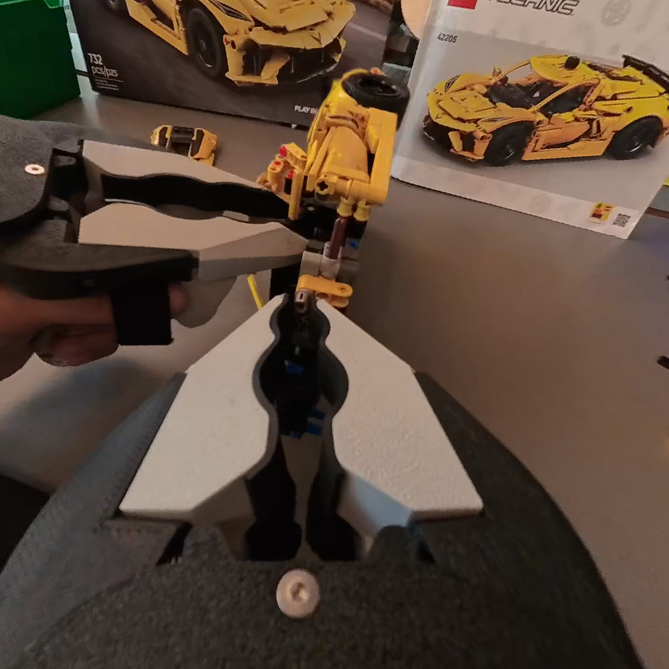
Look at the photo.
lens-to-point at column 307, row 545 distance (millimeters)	173
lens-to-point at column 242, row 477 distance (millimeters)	67
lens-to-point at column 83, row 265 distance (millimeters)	115
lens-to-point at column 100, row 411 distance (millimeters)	198
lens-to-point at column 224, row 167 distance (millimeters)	403
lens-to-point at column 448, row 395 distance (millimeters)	90
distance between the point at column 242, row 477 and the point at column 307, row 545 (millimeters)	130
